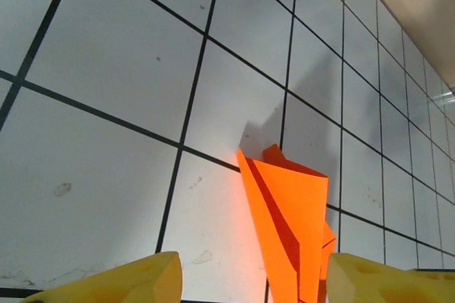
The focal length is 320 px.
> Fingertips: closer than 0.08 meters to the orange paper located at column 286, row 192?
no
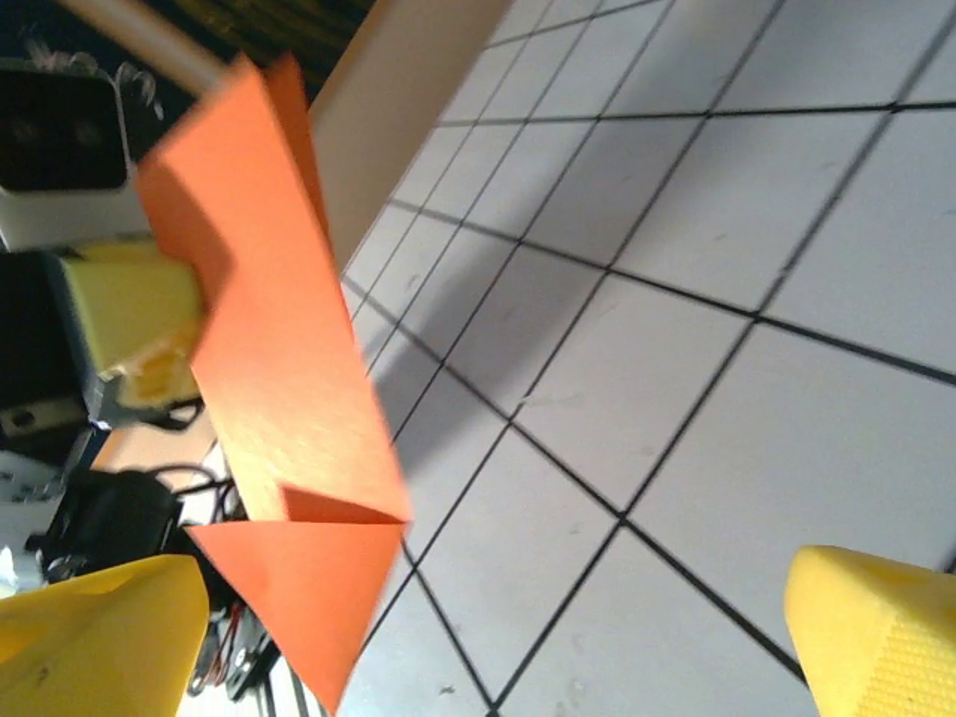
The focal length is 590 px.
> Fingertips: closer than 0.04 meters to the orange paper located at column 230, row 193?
no
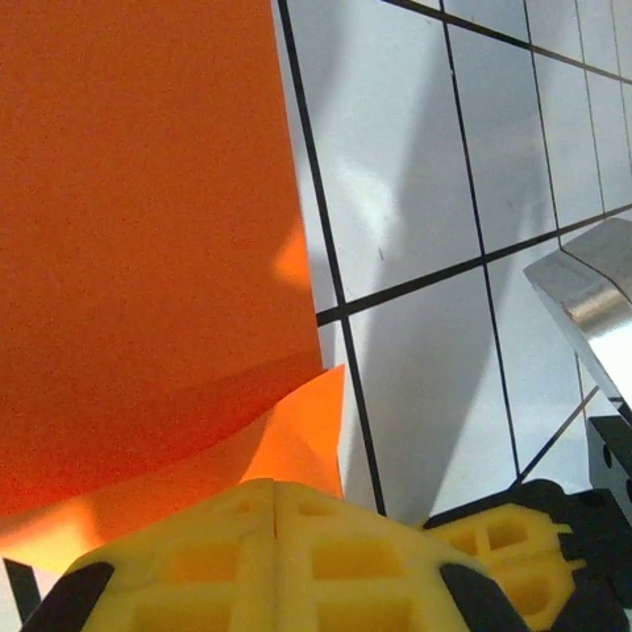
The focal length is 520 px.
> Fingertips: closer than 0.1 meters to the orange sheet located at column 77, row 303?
yes
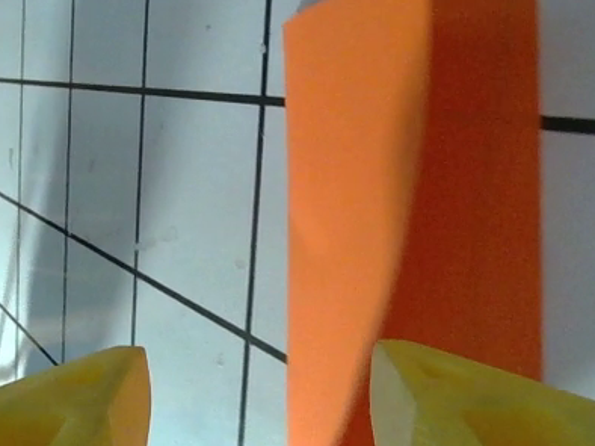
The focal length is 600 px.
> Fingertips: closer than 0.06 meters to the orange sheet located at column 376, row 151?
no
